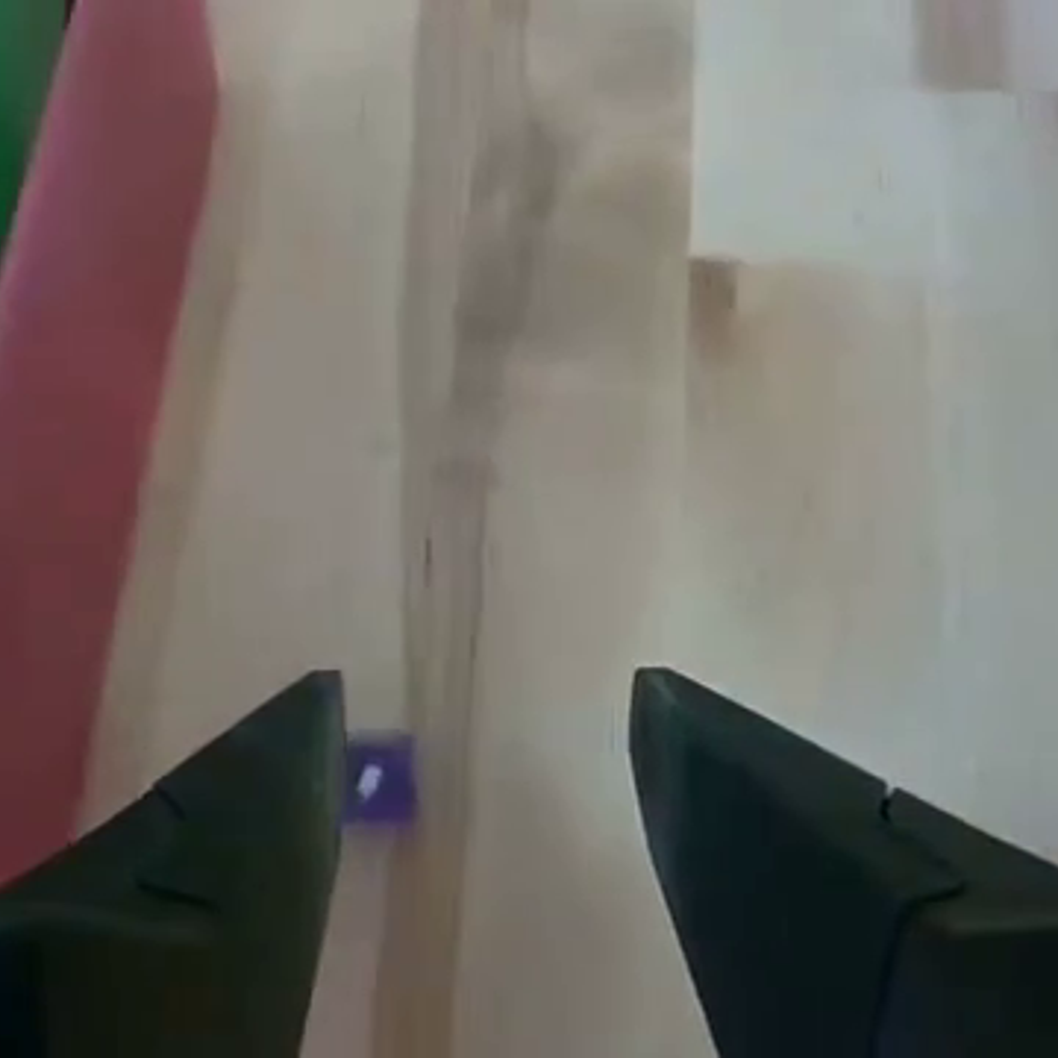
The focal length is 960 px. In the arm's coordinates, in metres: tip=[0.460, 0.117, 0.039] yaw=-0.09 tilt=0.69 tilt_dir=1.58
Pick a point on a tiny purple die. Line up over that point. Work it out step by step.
Tiny purple die: pixel (383, 792)
Where the gripper would land: (495, 753)
Offset right in the picture ≈ -0.017 m
Offset up in the picture ≈ -0.008 m
Picture right, in the arm's axes = (cos(yaw), sin(yaw)) = (cos(-0.09), sin(-0.09)) = (0.996, -0.090)
Picture up, in the arm's axes = (-sin(yaw), cos(yaw)) = (0.090, 0.996)
Move = offset right · picture right + offset up · picture up = -0.017 · (0.996, -0.090) + (-0.008) · (0.090, 0.996) = (-0.018, -0.006) m
New position = tip + move = (0.460, 0.117) + (-0.018, -0.006) = (0.442, 0.111) m
Distance to move = √((-0.018)² + (-0.006)²) = 0.019 m
Lined up before moving (within 0.02 m)? 0.019 < 0.02, so yes
